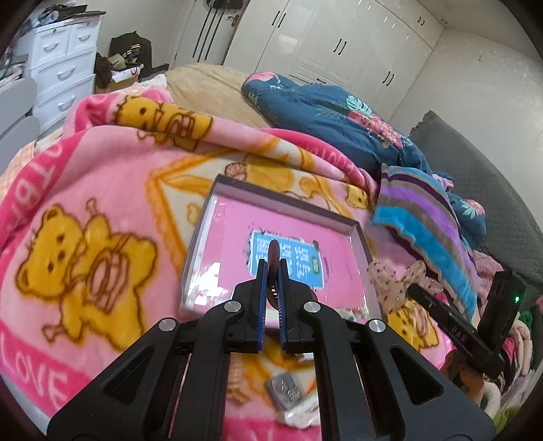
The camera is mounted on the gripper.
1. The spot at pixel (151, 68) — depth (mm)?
The camera sees the spot at pixel (151, 68) at a depth of 1379 millimetres.
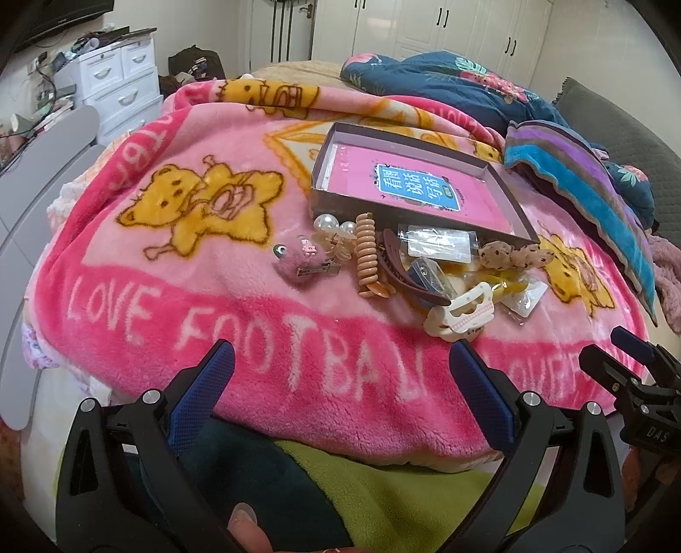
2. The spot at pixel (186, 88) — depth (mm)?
The camera sees the spot at pixel (186, 88) at a depth of 368 millimetres.
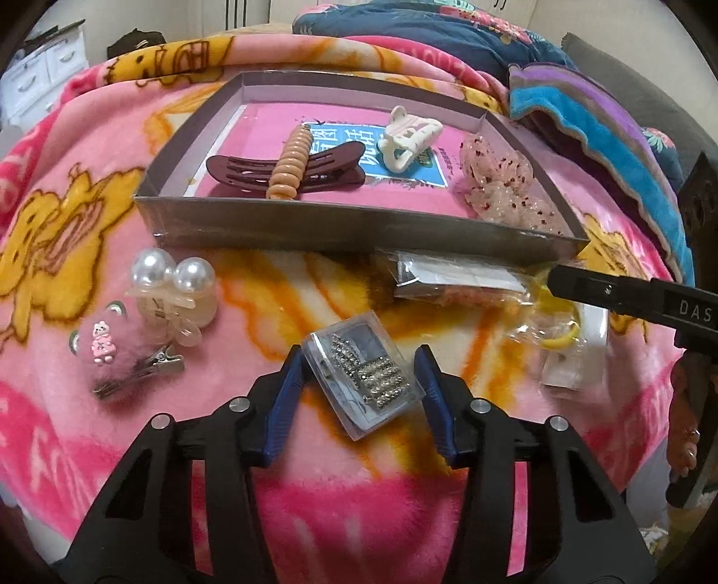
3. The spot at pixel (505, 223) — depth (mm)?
The camera sees the spot at pixel (505, 223) at a depth of 164 millimetres.
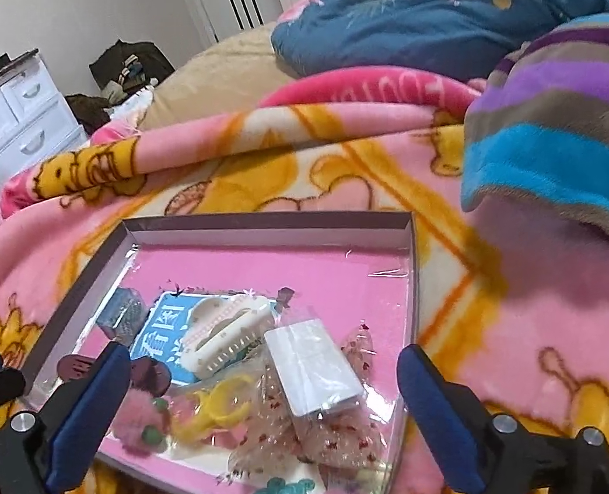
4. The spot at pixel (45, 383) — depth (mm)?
The camera sees the spot at pixel (45, 383) at a depth of 250 millimetres.
